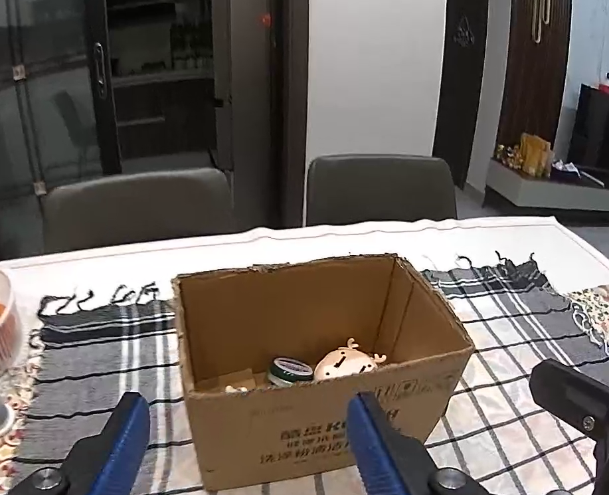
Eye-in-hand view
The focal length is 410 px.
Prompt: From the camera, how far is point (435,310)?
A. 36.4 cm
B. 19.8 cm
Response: A

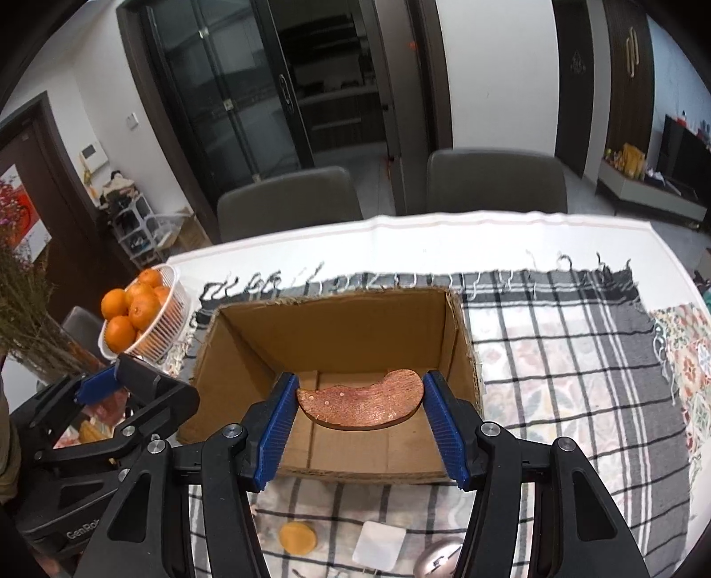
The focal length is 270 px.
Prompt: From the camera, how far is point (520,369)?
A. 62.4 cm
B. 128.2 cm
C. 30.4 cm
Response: C

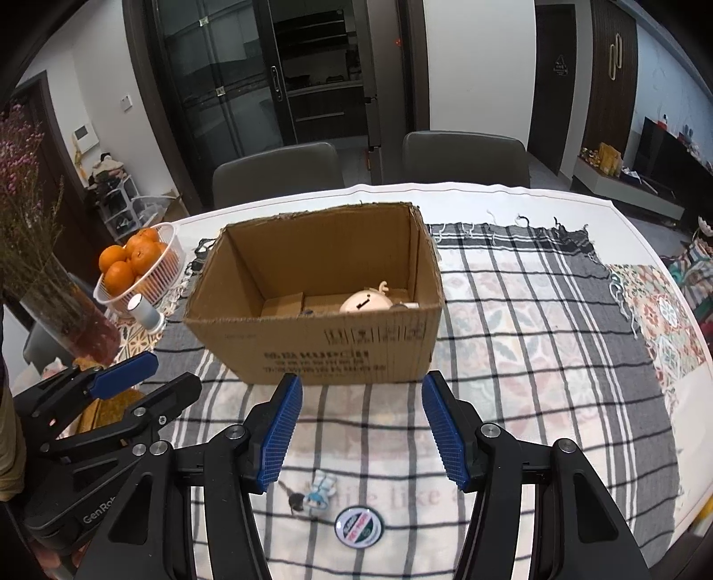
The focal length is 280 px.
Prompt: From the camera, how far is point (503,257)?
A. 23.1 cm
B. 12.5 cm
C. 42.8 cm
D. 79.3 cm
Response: C

